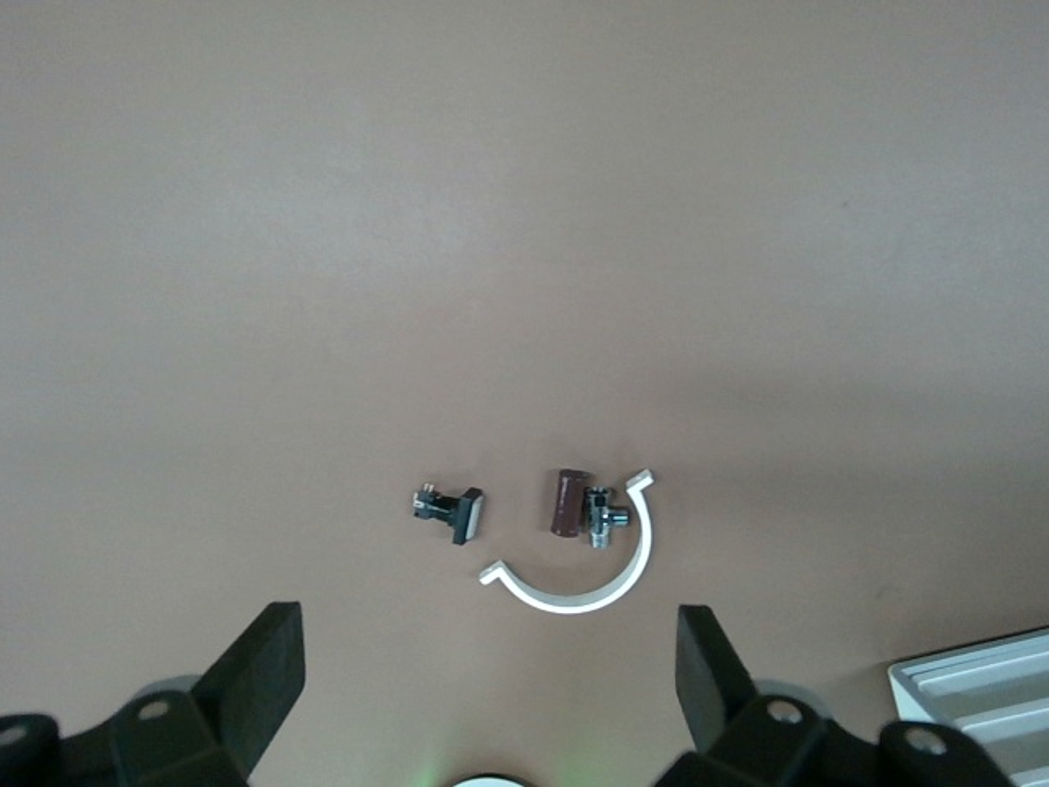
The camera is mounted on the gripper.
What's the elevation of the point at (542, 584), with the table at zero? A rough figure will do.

About 0 centimeters.

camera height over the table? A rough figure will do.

About 61 centimeters.

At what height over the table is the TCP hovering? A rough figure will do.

About 46 centimeters.

